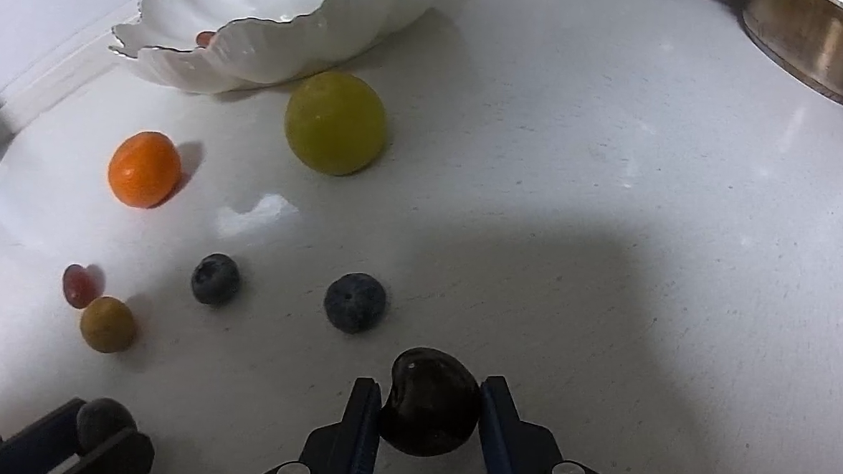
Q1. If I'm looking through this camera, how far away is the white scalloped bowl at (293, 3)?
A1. I'd say 0.339 m.

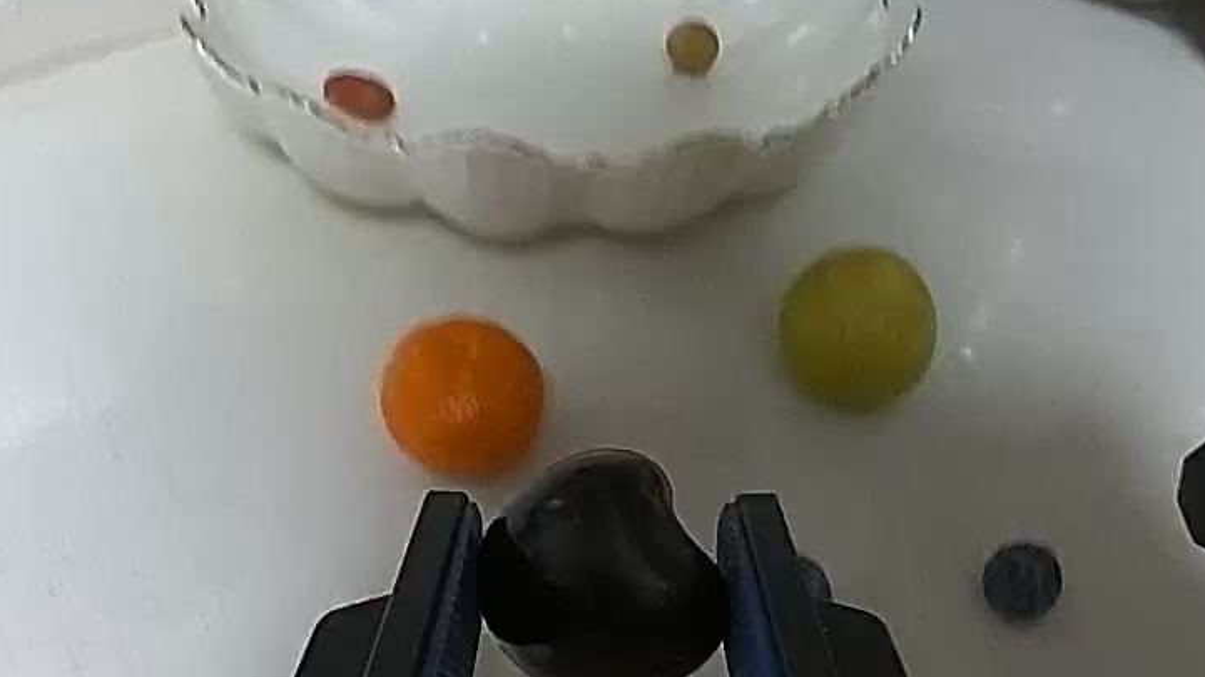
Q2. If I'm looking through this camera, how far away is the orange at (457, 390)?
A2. I'd say 0.265 m.

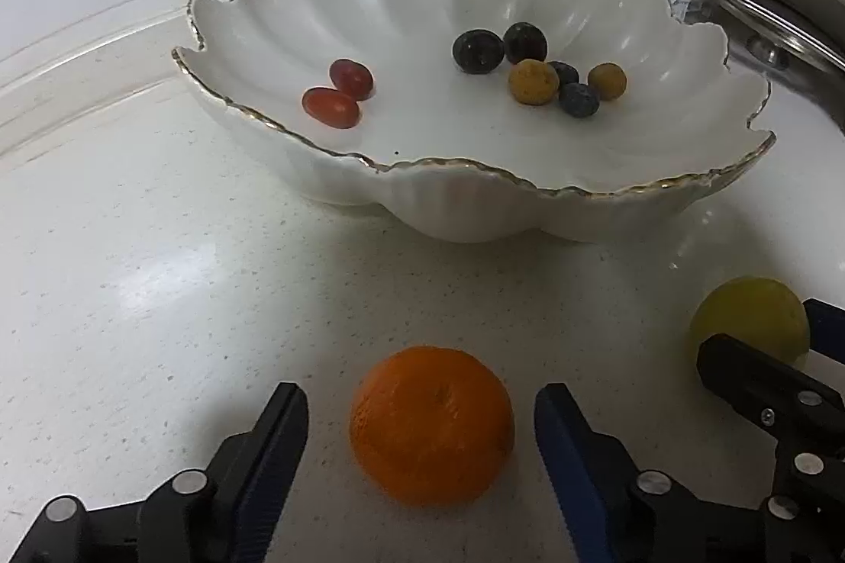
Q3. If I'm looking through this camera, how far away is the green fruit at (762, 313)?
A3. I'd say 0.126 m.

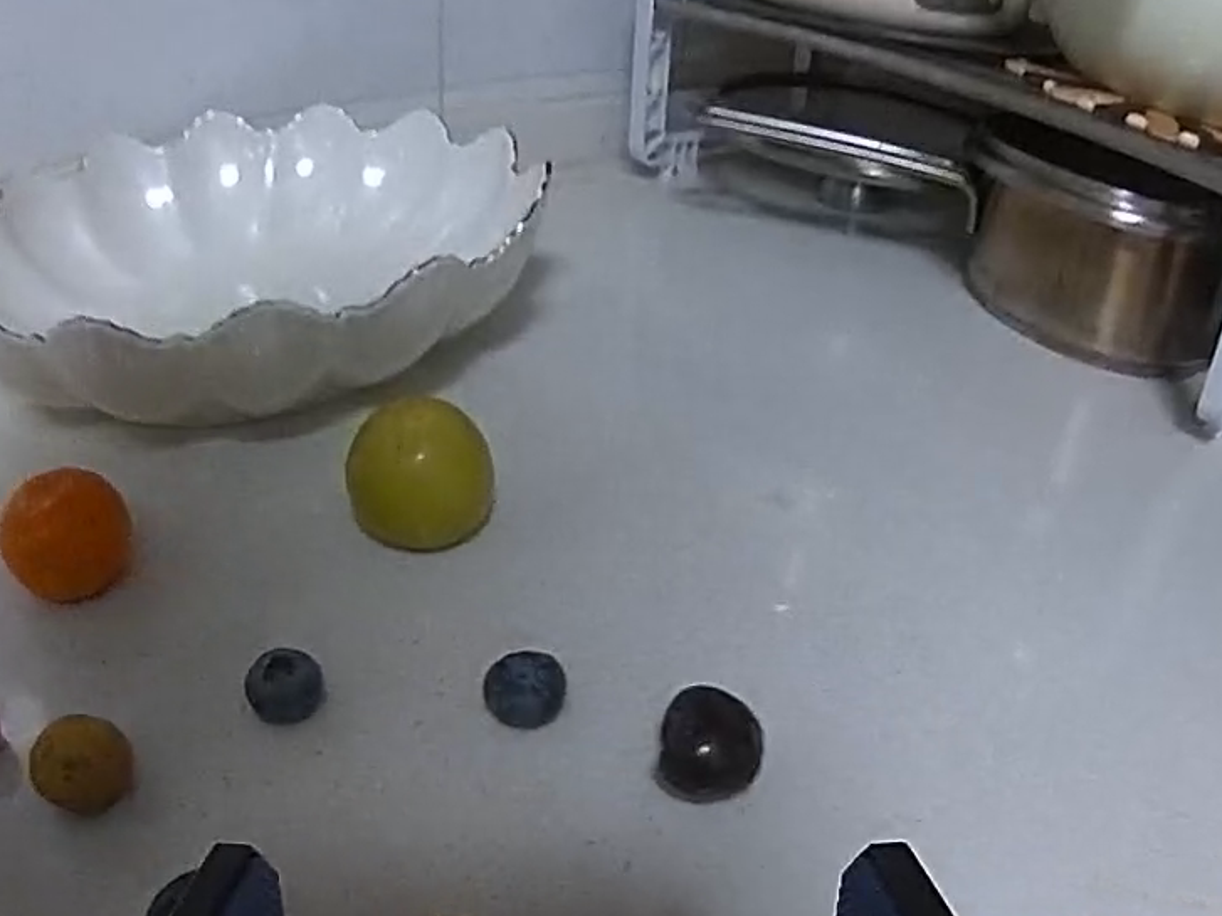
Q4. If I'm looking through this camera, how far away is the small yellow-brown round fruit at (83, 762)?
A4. I'd say 0.240 m.

